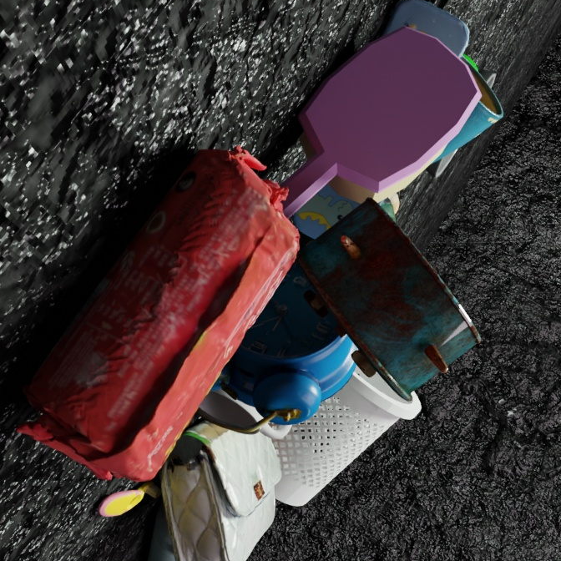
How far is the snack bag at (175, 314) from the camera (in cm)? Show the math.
Edges: (264, 166), (71, 460)
True size across the view ≈ 17.1 cm
Size in the image = √((264 − 71)² + (460 − 166)²) = 352 px
Focal length ≈ 770 px
Distance from the camera = focal length × true size ÷ size in the image = 770 × 17.1 ÷ 352 = 37.4 cm
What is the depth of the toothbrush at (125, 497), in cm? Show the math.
Edges: (98, 513), (156, 484)
True size across the view ≈ 5.5 cm
Size in the image = √((156 − 98)² + (513 − 484)²) = 65 px
Distance from the camera = focal length × true size ÷ size in the image = 770 × 5.5 ÷ 65 = 65.2 cm
